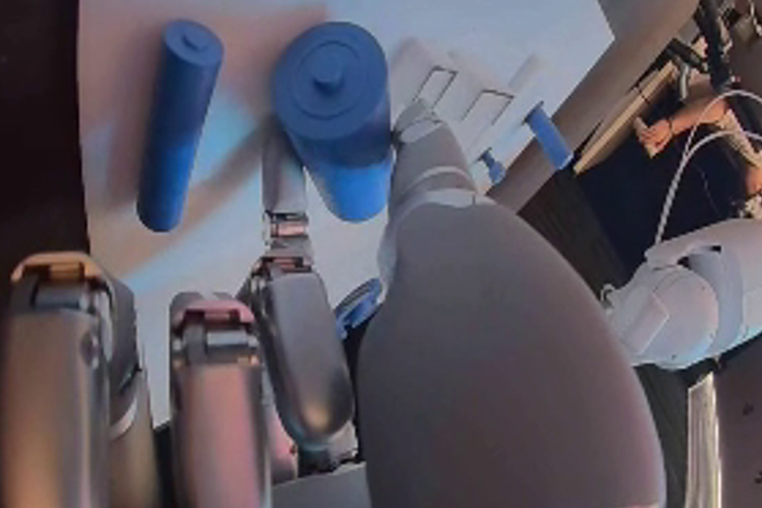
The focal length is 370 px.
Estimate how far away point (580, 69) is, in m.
0.273
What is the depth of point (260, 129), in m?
0.117
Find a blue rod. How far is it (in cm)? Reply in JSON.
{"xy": [178, 124], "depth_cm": 7.9}
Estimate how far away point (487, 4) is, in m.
0.135
